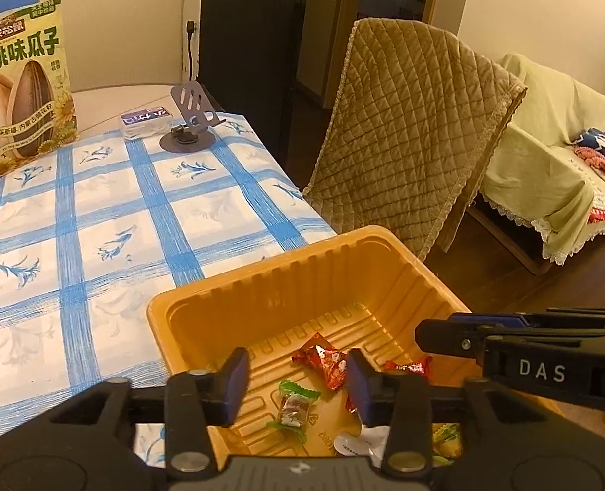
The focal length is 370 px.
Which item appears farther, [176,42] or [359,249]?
[176,42]

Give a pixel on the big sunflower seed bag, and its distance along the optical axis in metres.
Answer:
(13, 100), 0.393 metres

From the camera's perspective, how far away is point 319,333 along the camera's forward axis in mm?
303

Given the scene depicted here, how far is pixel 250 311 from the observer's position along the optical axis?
0.277 meters

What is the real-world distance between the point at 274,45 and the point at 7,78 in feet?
2.413

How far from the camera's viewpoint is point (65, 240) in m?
0.357

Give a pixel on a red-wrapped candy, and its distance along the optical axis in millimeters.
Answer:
[325,358], 273 millimeters

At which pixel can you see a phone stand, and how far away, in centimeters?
(190, 120), 49.6 centimeters

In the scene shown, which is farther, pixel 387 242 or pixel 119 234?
pixel 119 234

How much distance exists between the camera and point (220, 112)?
644mm

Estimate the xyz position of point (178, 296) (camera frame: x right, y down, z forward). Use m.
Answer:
(-0.085, 0.034, 0.242)

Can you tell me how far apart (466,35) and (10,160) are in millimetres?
1933

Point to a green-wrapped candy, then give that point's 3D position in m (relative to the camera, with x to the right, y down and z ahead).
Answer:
(294, 406), at (-0.006, 0.113, 0.243)

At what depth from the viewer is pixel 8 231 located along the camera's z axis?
353 millimetres

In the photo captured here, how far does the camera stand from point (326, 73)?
263.4 centimetres

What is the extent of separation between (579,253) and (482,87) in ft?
6.224

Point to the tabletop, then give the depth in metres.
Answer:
(60,260), 0.333 metres

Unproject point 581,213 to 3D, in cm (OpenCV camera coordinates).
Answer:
(122.6, -16.0, 128.5)

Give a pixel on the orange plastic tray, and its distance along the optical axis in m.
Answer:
(259, 294), 0.276 m

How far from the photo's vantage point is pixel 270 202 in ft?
1.467

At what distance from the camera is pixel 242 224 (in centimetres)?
41.2

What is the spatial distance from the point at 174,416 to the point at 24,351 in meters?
0.285

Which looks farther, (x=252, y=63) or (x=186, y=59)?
(x=186, y=59)
